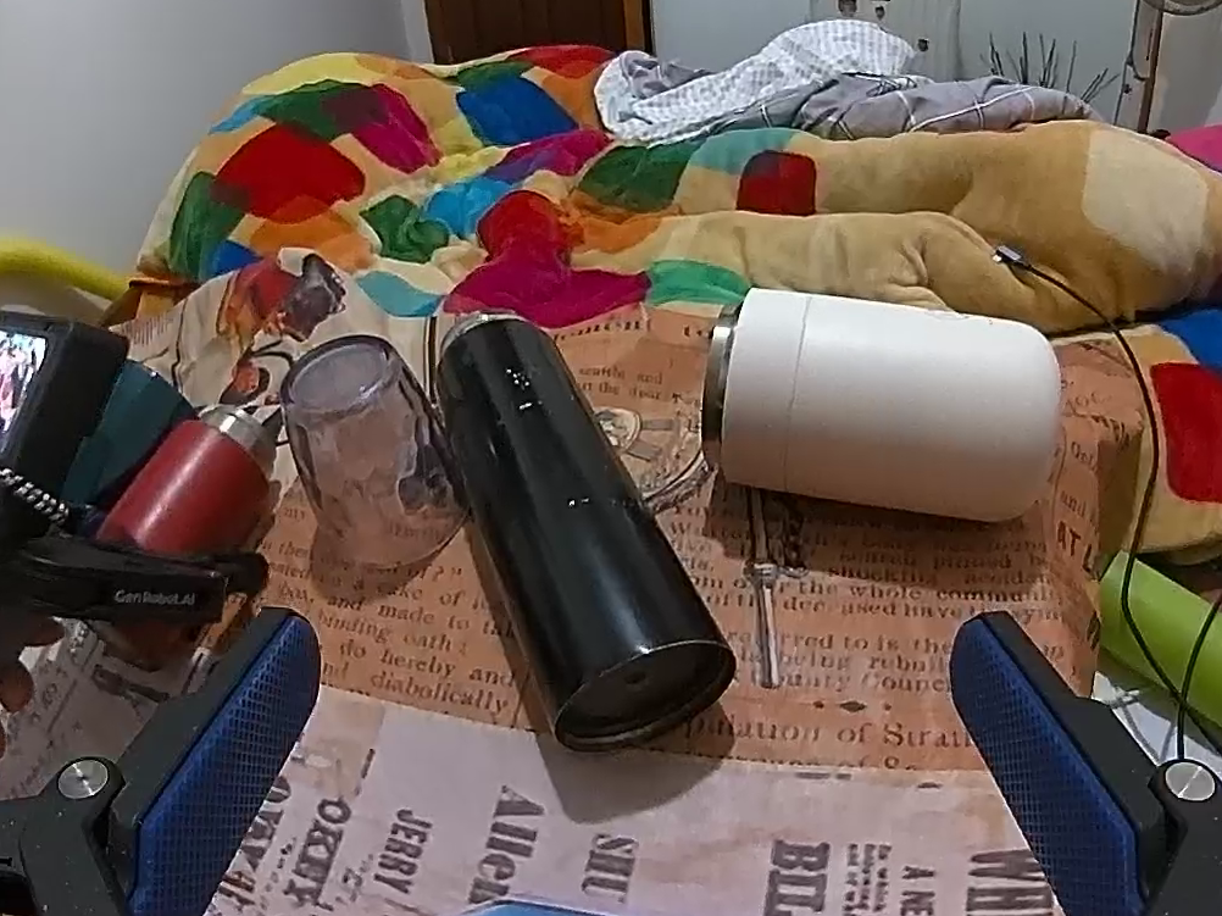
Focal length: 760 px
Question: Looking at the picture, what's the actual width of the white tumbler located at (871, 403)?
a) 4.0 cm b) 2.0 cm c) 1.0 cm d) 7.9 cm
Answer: d)

